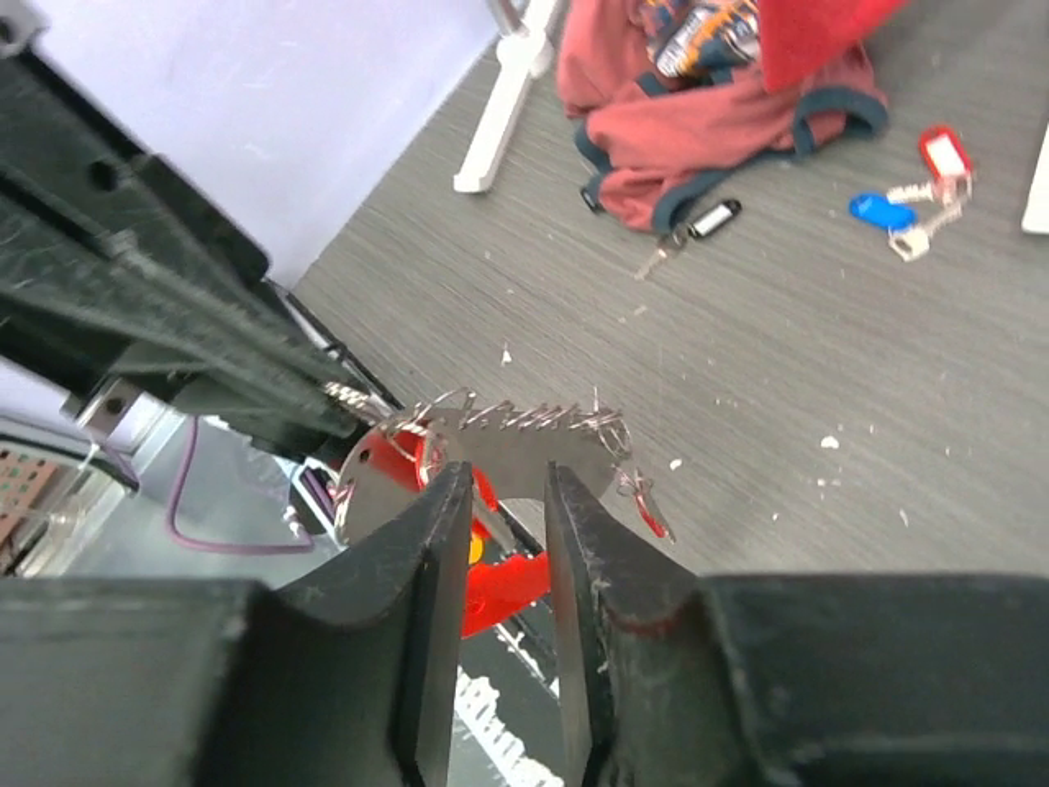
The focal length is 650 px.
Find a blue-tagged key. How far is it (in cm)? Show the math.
Location: (872, 209)
Edge pixels: (852, 199), (911, 225)
Size in the image = √((911 - 852)² + (225 - 199)²) = 64 px
Real size ≈ 4.6 cm
Distance = focal length × real size / size in the image = 650 × 4.6 / 64 = 46.7 cm
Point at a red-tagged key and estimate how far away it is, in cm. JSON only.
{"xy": [948, 163], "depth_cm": 45.7}
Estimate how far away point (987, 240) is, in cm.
43.2
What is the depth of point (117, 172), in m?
0.155
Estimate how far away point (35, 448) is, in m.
0.714
